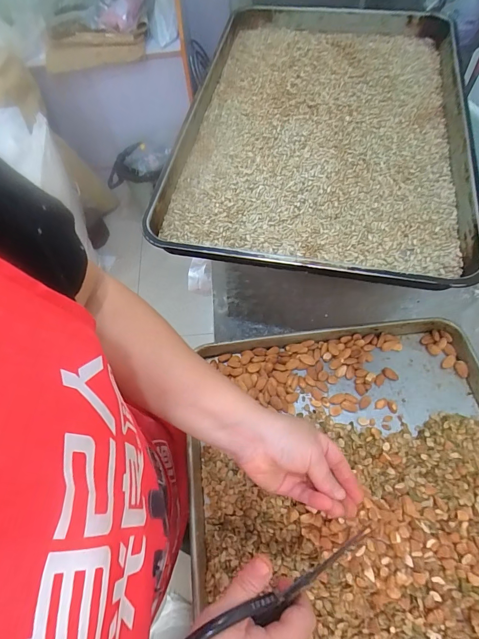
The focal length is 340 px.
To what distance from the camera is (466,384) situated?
494mm

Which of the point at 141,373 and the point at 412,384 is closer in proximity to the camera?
the point at 141,373

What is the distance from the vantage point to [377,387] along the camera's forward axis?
49.5 cm

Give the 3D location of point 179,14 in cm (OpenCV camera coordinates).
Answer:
(-22.1, -110.7, 125.7)

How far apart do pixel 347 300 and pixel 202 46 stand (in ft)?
4.645

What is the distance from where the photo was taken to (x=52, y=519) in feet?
0.497

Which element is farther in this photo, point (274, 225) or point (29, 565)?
point (274, 225)

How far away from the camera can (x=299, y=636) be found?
0.265 metres

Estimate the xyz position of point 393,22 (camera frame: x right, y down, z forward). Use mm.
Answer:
(289, -559, 672)

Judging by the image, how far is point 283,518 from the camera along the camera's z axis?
0.410 meters

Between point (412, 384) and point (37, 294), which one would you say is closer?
point (37, 294)

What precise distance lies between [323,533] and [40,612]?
1.092 feet

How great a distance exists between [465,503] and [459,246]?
306 millimetres

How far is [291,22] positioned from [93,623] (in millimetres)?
919

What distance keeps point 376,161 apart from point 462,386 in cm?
34.1

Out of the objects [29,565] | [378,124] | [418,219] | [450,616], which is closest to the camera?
[29,565]

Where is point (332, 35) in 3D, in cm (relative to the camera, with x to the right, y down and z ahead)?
(17.7, -54.6, 67.9)

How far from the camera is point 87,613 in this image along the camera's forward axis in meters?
0.154

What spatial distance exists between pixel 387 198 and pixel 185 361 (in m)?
0.354

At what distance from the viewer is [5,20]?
1.359 metres

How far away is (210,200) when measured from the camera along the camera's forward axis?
1.575 feet

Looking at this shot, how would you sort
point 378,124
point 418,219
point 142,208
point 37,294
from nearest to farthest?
point 37,294 < point 418,219 < point 378,124 < point 142,208

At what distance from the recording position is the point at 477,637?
0.357 meters
